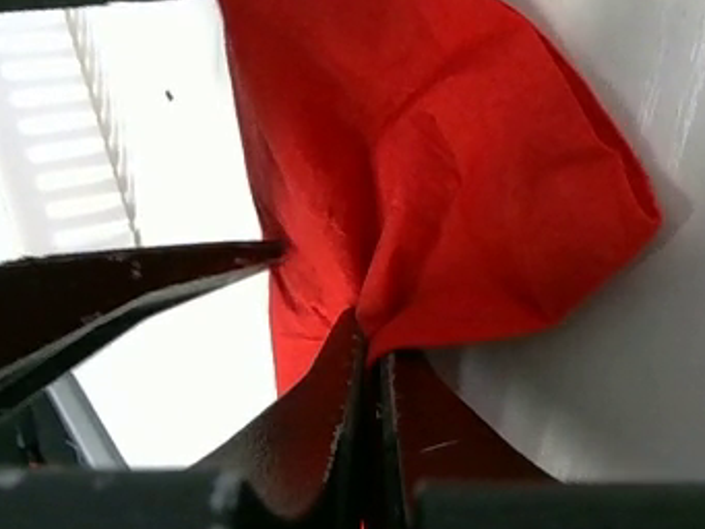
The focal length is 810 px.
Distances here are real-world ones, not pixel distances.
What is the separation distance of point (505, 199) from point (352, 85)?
0.036 meters

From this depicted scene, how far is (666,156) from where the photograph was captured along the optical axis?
104mm

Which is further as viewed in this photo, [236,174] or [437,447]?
[236,174]

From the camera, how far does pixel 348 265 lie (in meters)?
0.148

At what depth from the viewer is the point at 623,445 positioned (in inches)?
4.80

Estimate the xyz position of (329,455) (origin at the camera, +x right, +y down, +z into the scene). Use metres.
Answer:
(-0.002, 0.019, 0.083)

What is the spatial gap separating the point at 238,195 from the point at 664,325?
0.127 m

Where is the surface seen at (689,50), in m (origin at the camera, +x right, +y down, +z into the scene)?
(0.042, -0.027, 0.098)

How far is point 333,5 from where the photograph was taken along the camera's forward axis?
0.133 metres

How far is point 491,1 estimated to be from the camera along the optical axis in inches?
4.50

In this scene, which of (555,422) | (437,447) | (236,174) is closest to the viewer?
(437,447)

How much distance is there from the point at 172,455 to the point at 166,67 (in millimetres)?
151

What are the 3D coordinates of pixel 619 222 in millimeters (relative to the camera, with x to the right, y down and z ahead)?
(36, -6, 107)

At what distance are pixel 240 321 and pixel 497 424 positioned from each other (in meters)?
0.101

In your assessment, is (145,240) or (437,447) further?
(145,240)

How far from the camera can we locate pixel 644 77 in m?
0.104

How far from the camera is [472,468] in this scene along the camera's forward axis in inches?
3.16

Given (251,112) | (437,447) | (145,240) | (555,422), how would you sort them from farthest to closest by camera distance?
(145,240) → (251,112) → (555,422) → (437,447)

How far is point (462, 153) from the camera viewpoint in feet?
0.406

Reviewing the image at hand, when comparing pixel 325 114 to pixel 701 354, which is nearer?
pixel 701 354

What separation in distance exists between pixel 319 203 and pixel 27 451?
0.389m

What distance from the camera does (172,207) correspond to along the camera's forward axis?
0.822ft

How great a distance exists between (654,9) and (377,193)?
0.057 metres
